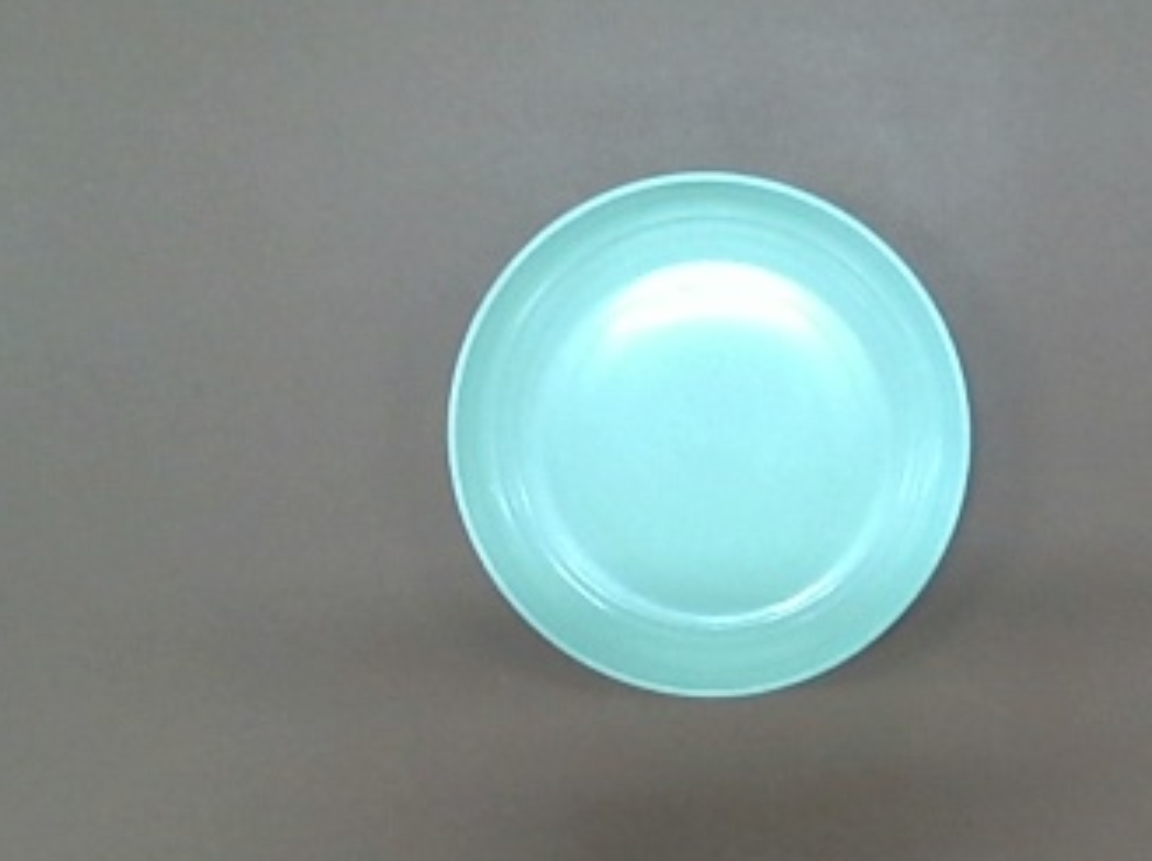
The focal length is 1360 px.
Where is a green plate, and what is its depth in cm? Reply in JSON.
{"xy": [712, 428], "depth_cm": 53.3}
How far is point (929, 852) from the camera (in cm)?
57.3
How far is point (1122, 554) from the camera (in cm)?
54.9
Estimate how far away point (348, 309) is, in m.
0.53
